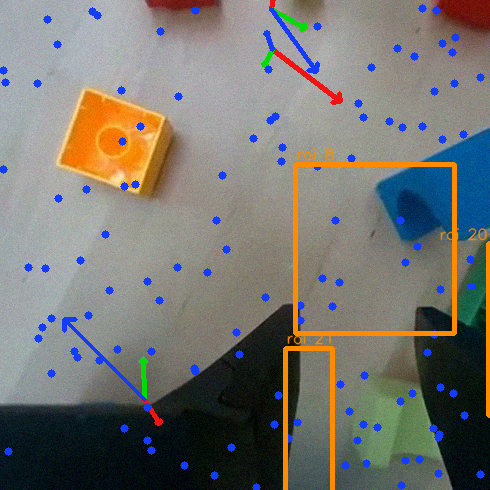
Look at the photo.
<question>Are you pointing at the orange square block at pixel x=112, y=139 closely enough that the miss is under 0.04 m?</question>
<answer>no</answer>
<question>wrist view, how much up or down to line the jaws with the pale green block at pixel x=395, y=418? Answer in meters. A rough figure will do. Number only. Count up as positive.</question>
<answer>-0.07</answer>
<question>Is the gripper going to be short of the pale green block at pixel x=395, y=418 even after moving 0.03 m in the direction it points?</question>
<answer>yes</answer>
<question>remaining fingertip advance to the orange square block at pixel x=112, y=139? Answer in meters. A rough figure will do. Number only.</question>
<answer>0.08</answer>
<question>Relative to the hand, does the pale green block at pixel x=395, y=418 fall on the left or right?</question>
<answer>right</answer>
